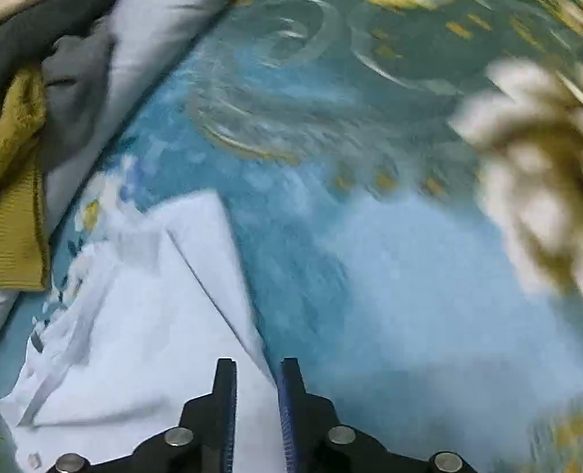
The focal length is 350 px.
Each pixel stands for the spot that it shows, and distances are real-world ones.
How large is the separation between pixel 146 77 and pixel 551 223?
0.33 meters

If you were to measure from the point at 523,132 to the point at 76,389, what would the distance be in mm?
363

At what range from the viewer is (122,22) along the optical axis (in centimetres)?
27.2

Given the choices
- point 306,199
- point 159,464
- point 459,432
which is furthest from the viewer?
point 306,199

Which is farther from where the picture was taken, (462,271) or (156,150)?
(156,150)

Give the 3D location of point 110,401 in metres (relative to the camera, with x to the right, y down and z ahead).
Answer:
(-0.130, 0.119, 0.210)

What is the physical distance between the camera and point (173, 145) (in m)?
0.26

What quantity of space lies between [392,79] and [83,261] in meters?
0.29

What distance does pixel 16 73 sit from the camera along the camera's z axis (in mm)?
227

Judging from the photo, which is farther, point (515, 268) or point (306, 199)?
point (306, 199)

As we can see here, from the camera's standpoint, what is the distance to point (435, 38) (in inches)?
7.65

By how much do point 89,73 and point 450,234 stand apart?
0.31 metres

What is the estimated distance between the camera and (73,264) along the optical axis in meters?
0.28

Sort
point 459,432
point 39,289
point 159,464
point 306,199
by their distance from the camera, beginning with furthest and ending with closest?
point 39,289, point 306,199, point 459,432, point 159,464

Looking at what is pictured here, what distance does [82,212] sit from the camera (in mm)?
293

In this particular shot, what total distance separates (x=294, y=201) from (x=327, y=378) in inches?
4.07

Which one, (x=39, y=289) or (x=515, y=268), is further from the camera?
(x=39, y=289)

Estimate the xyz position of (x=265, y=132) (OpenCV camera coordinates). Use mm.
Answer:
(-16, -70, 229)

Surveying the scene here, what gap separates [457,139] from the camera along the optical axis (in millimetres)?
178

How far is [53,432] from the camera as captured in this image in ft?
0.75

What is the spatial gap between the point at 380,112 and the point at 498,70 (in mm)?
87

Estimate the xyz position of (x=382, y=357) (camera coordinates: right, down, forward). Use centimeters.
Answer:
(4.8, 6.1, 17.0)

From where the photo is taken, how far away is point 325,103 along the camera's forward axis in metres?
0.21
